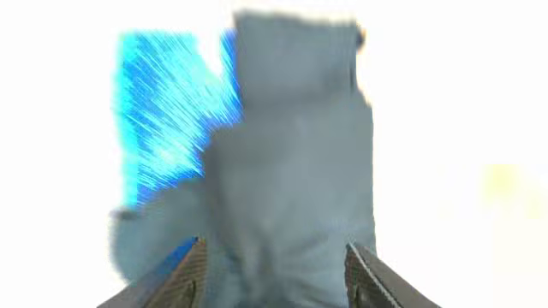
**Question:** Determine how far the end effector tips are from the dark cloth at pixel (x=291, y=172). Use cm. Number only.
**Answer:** 21.8

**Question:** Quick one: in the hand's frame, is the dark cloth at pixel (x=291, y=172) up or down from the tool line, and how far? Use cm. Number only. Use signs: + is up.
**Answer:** -8.2

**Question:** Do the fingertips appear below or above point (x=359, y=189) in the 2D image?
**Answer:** below

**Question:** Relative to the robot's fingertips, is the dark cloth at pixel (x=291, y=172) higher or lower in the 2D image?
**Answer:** higher

